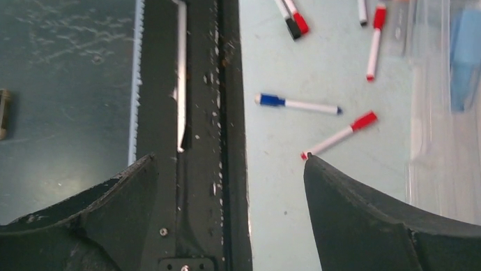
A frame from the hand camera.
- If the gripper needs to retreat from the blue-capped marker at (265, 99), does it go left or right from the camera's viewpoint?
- Left
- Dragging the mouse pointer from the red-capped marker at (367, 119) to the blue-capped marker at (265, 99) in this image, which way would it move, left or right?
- Left
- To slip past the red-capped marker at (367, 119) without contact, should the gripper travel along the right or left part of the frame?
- Left
